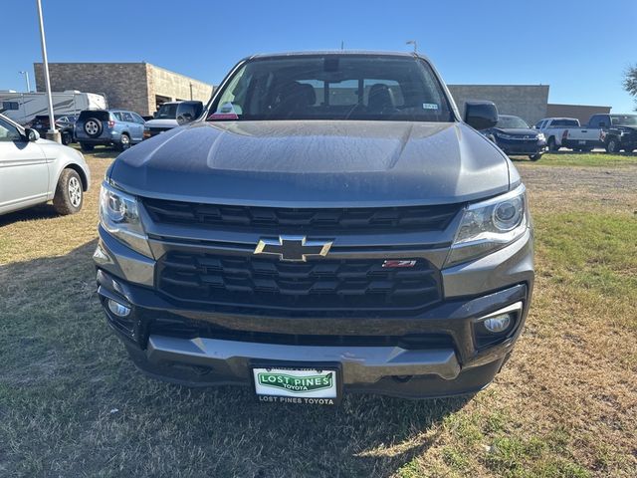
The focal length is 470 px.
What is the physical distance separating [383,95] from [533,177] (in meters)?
9.81

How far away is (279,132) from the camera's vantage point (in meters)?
2.42

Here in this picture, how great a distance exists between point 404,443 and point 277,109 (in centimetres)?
217

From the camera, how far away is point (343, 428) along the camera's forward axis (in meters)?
2.30

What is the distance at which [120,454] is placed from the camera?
212cm

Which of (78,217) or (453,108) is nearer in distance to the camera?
(453,108)

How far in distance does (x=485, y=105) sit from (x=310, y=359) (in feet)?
7.86

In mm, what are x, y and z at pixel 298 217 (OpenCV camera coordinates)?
(-76, -79, 1732)

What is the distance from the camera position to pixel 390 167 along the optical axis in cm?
182

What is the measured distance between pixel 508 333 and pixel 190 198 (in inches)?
53.9

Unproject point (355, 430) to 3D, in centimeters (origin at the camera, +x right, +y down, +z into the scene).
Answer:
(18, 94, 229)

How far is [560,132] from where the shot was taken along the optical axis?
22.2 m

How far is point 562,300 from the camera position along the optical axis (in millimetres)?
3803

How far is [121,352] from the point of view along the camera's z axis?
117 inches

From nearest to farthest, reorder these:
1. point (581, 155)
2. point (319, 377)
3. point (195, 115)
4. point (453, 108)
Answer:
point (319, 377) < point (453, 108) < point (195, 115) < point (581, 155)

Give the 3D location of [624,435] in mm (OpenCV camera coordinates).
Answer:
(1483, 952, 2264)

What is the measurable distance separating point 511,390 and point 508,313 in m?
1.03

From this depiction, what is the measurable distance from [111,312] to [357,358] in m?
1.10

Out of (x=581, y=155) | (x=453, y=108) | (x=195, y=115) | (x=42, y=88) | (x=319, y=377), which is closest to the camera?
(x=319, y=377)

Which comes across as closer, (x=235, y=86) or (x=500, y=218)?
(x=500, y=218)

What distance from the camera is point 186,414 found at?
2398 mm

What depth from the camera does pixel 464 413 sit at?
2.42 meters

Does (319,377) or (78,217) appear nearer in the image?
(319,377)
